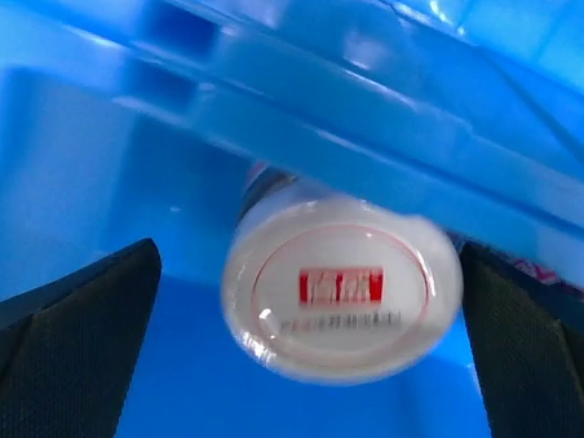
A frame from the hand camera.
> Camera-wise, pixel (376, 197) or the red-marked silver-capped bottle located at (341, 291), which is closer?
Pixel (376, 197)
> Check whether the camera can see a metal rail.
No
> Is pixel (580, 379) less than 0.1 m out from the lens?
Yes
> Camera distance of pixel (368, 265)?
Roughly 0.119 m
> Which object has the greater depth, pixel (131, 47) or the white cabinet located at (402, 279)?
Not in the image
